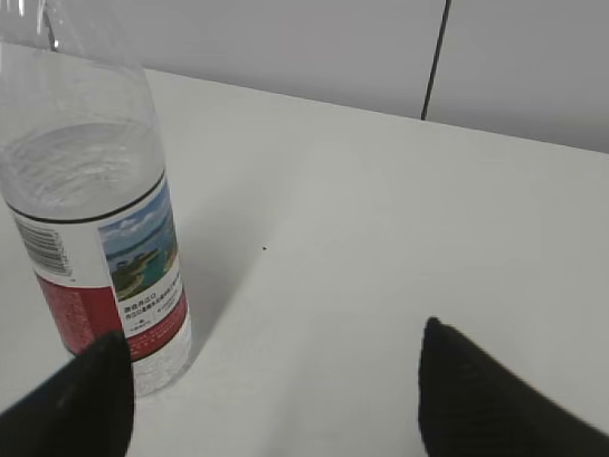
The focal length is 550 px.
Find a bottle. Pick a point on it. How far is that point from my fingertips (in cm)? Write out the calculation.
Where the fingertips would meet: at (276, 363), depth ~ 12.1 cm
Bottle: at (89, 200), depth ~ 21.0 cm
Forward = object depth - fingertip depth = 21.0 - 12.1 = 8.9 cm
Right of the fingertips ~ -7.2 cm
Down from the fingertips ~ -4.4 cm
Distance = sqrt(forward**2 + right**2 + down**2) = sqrt(8.9**2 + (-7.2)**2 + (-4.4)**2) = 12.3 cm
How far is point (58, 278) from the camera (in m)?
0.229
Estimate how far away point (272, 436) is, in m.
0.283
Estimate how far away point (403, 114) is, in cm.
55.6
